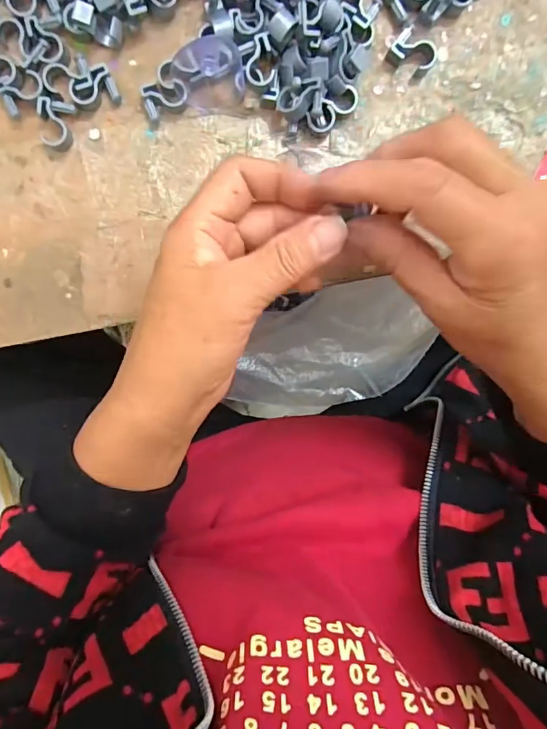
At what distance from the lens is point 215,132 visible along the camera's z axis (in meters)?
0.254

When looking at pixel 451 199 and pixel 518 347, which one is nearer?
pixel 451 199

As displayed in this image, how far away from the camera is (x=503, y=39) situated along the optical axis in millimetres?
256

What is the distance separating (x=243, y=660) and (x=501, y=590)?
0.411 feet

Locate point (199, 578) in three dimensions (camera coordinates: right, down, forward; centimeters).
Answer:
(-4.1, 11.7, 24.7)

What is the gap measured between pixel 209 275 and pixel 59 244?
120mm

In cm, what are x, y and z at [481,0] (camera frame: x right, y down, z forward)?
(11.8, -20.7, 25.5)

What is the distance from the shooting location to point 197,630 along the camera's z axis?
0.211 metres

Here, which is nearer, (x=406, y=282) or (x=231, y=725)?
(x=231, y=725)

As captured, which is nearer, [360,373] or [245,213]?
[245,213]

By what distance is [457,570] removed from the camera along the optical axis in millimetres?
235

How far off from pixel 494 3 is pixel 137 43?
0.203 meters

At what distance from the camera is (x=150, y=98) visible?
24.1 cm

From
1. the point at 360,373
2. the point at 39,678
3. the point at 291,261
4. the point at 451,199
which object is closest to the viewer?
the point at 451,199

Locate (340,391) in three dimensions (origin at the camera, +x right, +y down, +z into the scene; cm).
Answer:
(5.8, 2.3, 39.8)

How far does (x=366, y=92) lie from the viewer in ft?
0.836

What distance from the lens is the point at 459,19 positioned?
25.6 cm

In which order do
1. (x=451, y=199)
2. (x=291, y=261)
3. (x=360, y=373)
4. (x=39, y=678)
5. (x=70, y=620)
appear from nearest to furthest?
(x=451, y=199), (x=291, y=261), (x=39, y=678), (x=70, y=620), (x=360, y=373)

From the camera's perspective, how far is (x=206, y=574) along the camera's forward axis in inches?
9.83

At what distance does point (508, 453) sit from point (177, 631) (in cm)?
21.4

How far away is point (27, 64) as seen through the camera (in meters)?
0.233

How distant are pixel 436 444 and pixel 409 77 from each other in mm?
221

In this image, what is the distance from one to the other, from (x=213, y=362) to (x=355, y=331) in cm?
30.3
